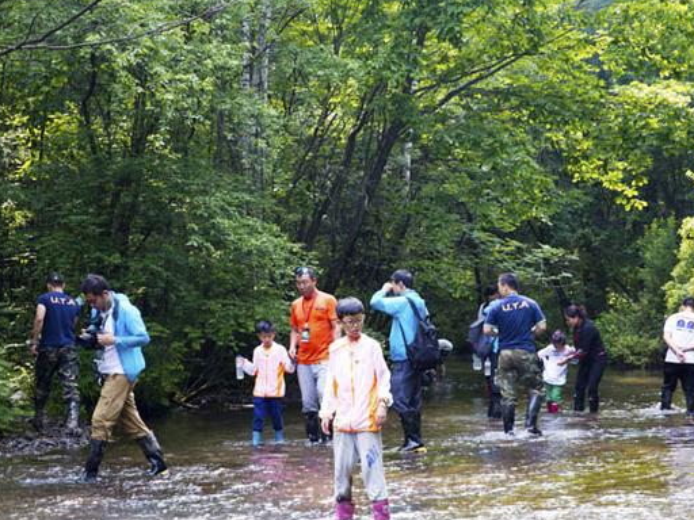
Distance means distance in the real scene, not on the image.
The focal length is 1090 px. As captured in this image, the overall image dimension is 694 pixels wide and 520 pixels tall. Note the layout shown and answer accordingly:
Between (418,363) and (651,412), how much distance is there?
6934mm

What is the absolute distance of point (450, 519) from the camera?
845 cm

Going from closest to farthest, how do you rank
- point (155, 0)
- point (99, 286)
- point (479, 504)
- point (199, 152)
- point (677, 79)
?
point (479, 504), point (99, 286), point (155, 0), point (199, 152), point (677, 79)

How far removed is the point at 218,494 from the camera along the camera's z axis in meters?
10.0

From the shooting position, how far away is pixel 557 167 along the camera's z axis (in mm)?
42714

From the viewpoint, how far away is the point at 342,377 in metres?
8.62

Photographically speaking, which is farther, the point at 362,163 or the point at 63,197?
the point at 362,163

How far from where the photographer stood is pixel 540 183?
24.8m

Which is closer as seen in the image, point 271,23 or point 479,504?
point 479,504

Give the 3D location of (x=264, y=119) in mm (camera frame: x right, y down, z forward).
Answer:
(-1414, -2419, 18829)

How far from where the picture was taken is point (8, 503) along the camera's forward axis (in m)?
9.79

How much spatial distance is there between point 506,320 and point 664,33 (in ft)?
38.3

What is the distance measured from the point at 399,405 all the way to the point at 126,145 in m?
9.26

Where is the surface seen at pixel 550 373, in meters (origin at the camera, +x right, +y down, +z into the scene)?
(3.32, 1.84, 17.83)

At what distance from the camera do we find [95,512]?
9.19m

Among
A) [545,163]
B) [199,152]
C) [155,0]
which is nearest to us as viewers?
[155,0]

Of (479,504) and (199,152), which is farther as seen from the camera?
(199,152)

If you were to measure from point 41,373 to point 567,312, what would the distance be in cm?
834

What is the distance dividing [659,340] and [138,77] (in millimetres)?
25602

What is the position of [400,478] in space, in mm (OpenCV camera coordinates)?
(521, 2133, 10654)

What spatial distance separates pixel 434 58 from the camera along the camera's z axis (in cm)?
2397

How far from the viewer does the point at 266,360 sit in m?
14.3

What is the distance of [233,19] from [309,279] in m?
7.41
